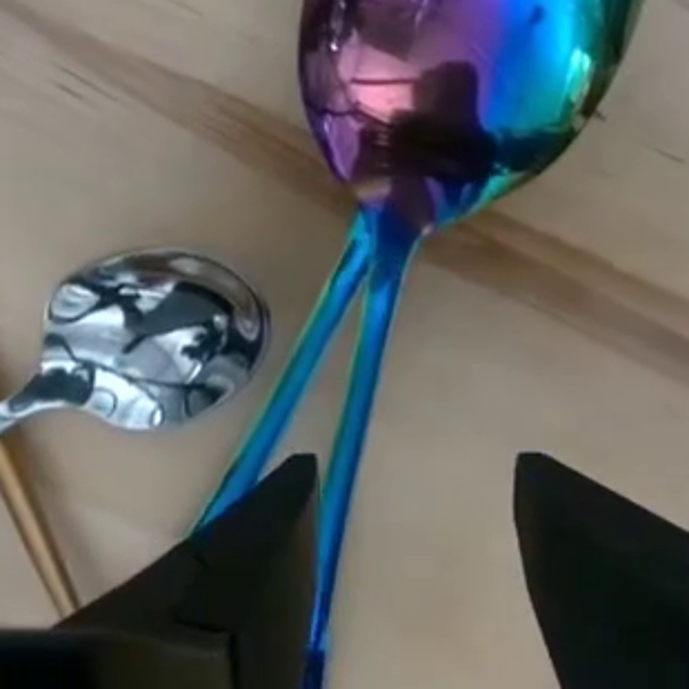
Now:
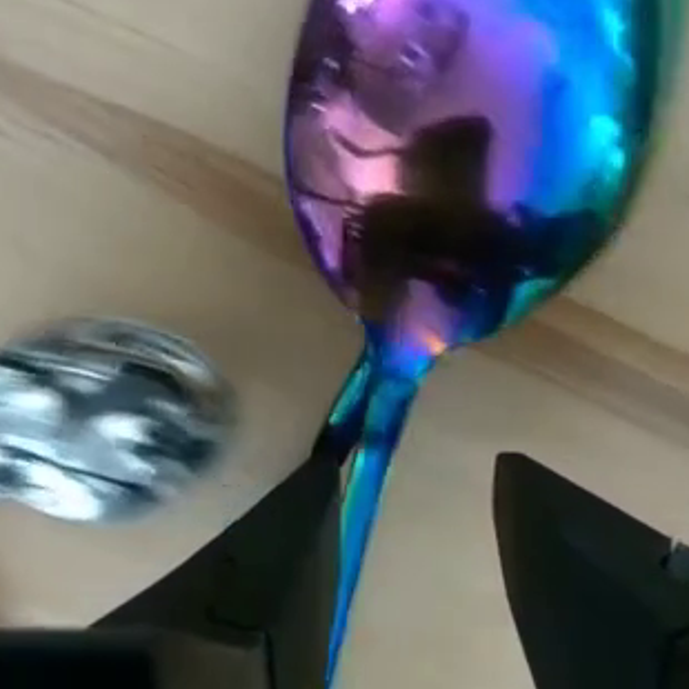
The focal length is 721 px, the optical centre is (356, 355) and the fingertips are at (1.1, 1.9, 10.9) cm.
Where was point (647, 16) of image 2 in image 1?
out of view
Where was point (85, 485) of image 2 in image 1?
[143, 391]
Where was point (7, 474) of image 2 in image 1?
[74, 385]
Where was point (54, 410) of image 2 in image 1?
[115, 326]
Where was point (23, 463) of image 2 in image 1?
[88, 374]
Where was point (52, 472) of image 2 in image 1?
[114, 380]
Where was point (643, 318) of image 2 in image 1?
[610, 251]
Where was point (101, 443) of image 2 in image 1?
[156, 352]
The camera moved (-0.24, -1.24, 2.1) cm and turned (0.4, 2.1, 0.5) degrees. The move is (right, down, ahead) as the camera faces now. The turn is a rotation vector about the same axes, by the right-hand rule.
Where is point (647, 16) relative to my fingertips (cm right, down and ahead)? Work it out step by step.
Same point in image 1: out of view, so can't triangulate
Depth by eye ~ 9.0 cm
Right of the camera = (x - centre x) * depth / focal length = (647 - 356) * 9.0 / 721 = 3.6 cm
Down from the camera = (y - centre y) * depth / focal length = (16 - 355) * 9.0 / 721 = -4.2 cm
From the fingertips = (right, down, depth) - fingertips = (3.6, -4.2, 9.0) - (1.1, 1.9, 10.9) = (2.5, -6.1, -1.9) cm
Between the fingers? no
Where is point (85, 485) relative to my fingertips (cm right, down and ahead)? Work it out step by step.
Same point in image 1: (143, 391)
Lens distortion: small
With the camera's turn undone = (143, 391) rotated by (-0.4, -2.1, -0.5) degrees = (114, 398)
Shift in y = 398 - 485 = -87 px
Pixels from centre = 398 - 355 = 43 px
Depth = (focal length * move down - pixels from centre * move ahead) / shift = (721 * (-1.24) - 43 * 2.1) / (-87) = (-894.04 - 90.3) / (-87) = -984.34 / (-87) = 11.3 cm
Right of the camera = (x - centre x) * depth / focal length = (85 - 356) * 11.3 / 721 = -4.2 cm
Down from the camera = (y - centre y) * depth / focal length = (485 - 355) * 11.3 / 721 = 2.0 cm
From the fingertips = (right, down, depth) - fingertips = (-4.2, 2.0, 11.3) - (1.1, 1.9, 10.9) = (-5.3, 0.1, 0.4) cm
Between the fingers? no
